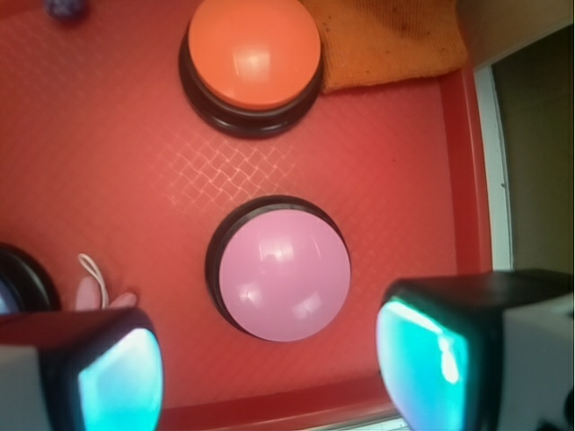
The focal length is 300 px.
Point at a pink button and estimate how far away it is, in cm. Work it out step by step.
Position in the image: (284, 265)
Edges: (284, 209), (284, 340)
Apparent span = 340 - 209 = 131 px
Actual span ~ 6.9 cm
Distance = focal length * actual span / apparent span = 300 * 6.9 / 131 = 15.8 cm
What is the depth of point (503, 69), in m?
0.211
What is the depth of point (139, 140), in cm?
17.3
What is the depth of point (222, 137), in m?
0.180
